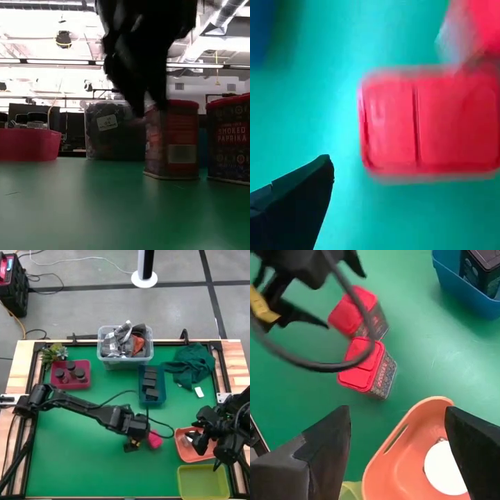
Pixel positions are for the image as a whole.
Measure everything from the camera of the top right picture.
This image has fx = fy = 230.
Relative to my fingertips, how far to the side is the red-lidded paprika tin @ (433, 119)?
5 millimeters right
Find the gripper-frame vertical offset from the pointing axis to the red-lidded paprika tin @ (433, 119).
25 millimeters up
